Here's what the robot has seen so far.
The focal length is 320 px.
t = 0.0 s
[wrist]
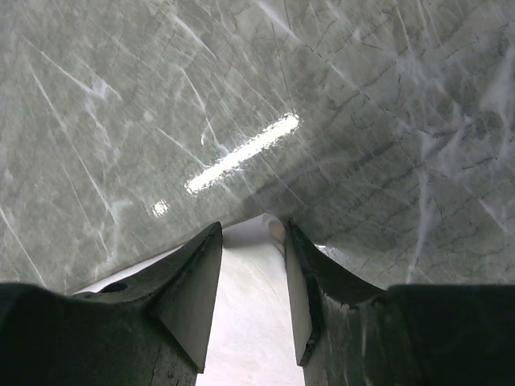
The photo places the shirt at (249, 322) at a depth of 18.3 centimetres.
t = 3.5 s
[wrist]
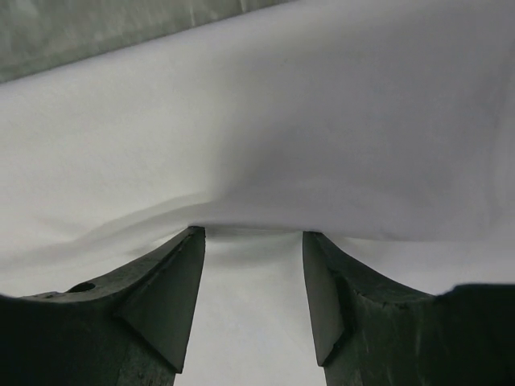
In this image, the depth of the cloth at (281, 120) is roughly 13.0 centimetres.
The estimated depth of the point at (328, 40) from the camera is 11.2 centimetres.
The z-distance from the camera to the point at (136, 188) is 14.8 centimetres.
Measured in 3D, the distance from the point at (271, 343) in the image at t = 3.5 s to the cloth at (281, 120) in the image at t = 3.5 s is 13.9 centimetres.
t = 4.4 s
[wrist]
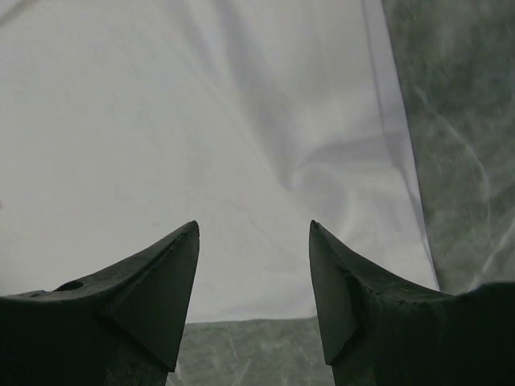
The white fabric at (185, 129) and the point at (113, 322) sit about 18.5 centimetres from each other.
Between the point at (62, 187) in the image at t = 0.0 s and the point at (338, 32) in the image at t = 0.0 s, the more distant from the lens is the point at (62, 187) in the image at t = 0.0 s.
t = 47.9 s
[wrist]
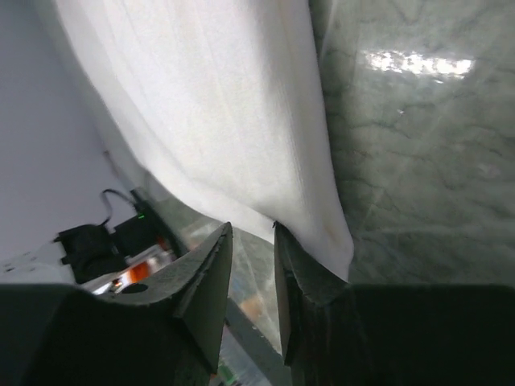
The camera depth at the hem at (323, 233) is 11.2 centimetres.
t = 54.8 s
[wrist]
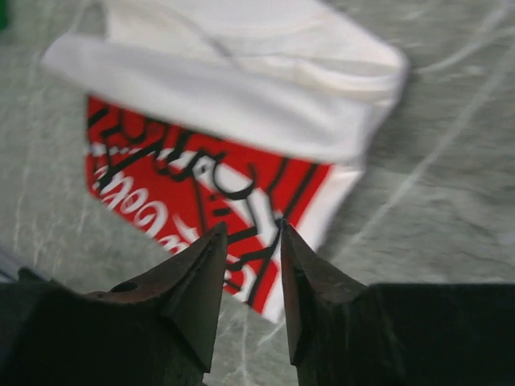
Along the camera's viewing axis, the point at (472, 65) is 18.5 centimetres out.
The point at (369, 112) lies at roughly 20.0 centimetres from the camera.
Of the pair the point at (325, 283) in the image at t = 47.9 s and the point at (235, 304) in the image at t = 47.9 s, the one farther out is the point at (235, 304) in the image at t = 47.9 s.
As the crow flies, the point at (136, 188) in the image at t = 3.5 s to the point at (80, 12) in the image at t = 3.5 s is 7.3 centimetres.
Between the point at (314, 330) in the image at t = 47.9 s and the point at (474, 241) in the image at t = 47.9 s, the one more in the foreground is the point at (314, 330) in the image at t = 47.9 s.
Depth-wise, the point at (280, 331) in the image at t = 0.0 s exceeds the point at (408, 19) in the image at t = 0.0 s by 7.3 centimetres.
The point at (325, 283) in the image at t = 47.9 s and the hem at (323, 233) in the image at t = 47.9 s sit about 3.5 centimetres from each other.
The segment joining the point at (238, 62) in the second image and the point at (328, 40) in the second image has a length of 3.4 centimetres.
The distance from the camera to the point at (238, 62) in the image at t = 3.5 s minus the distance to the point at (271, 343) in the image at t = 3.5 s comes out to -7.5 centimetres.
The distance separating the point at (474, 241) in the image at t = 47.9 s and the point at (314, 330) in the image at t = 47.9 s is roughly 5.0 centimetres.
